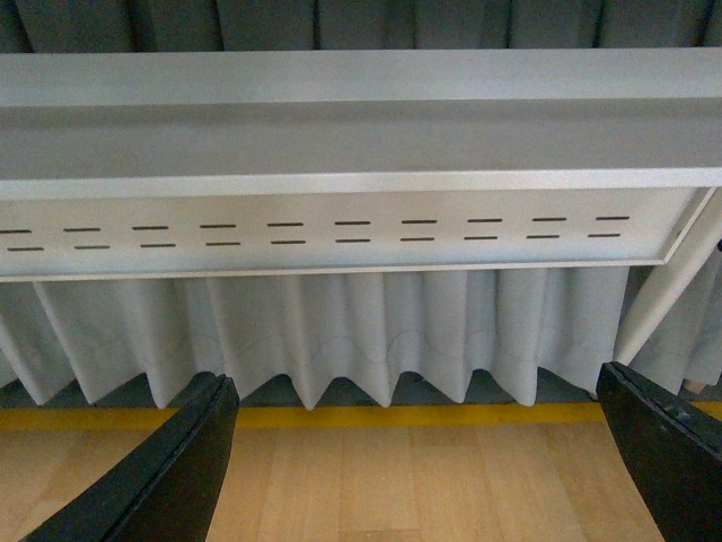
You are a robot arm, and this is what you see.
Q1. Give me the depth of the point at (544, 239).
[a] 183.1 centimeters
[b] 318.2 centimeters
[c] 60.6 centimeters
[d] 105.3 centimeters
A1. c

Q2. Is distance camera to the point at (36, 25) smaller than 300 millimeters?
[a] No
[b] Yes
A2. a

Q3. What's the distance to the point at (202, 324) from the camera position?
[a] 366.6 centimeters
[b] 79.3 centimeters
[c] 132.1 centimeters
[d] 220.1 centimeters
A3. b

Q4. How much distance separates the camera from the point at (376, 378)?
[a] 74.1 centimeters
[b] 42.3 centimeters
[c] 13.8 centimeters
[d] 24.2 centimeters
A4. a

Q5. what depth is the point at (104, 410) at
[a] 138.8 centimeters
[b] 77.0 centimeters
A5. b

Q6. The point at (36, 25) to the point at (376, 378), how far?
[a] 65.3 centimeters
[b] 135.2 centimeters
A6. a

